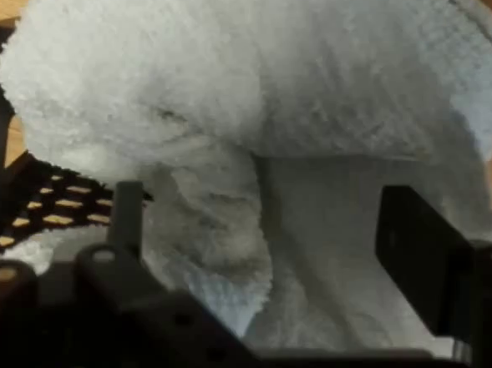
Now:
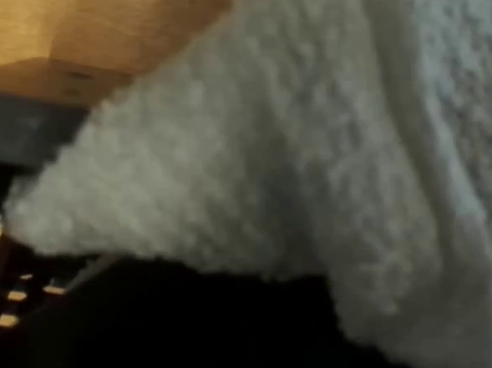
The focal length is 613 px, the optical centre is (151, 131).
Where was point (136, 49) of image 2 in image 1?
out of view
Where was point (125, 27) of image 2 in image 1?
out of view
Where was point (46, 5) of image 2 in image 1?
out of view
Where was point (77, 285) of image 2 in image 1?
on the gripper
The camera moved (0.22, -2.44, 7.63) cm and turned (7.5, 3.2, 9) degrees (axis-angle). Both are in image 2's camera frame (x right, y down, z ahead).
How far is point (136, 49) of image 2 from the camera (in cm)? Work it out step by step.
Same point in image 1: out of view, so can't triangulate
Depth by eye ≈ 23.0 cm
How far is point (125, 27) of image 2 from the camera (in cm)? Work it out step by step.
Same point in image 1: out of view, so can't triangulate
Depth by eye ≈ 22.9 cm
